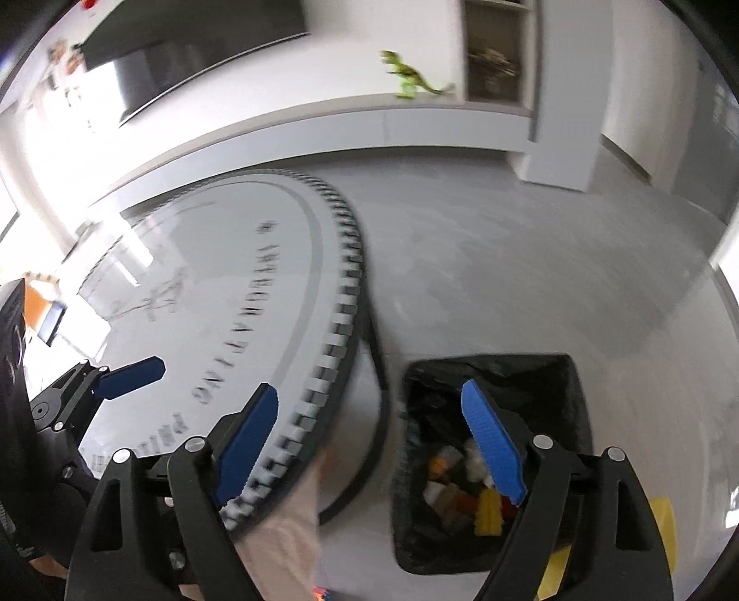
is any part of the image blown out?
Yes, the left side is overexposed by bright light.
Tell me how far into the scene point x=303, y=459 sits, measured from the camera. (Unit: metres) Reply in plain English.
I'd say 0.202 m.
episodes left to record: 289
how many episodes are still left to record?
There are 289 episodes left to record.
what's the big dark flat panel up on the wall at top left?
It looks like a wall-mounted TV.
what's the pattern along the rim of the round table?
It's a band of alternating dark and light blocks, like a checker border.
